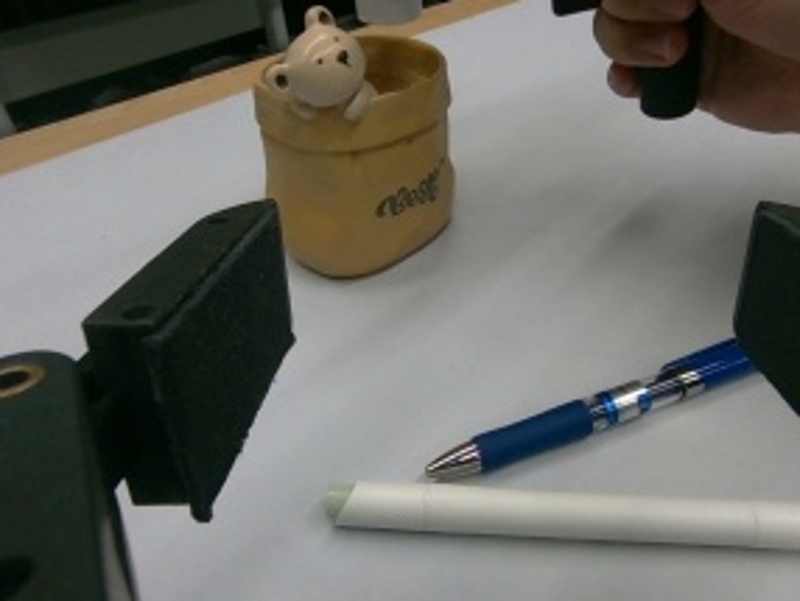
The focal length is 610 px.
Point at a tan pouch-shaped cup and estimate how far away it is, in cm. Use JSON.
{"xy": [359, 183], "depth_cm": 23.4}
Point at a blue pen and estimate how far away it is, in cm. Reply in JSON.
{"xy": [591, 415], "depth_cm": 19.5}
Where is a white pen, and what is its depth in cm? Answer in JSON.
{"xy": [591, 518], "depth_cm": 16.8}
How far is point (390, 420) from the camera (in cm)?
20.6
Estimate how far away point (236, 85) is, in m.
0.47
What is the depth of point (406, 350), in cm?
23.0
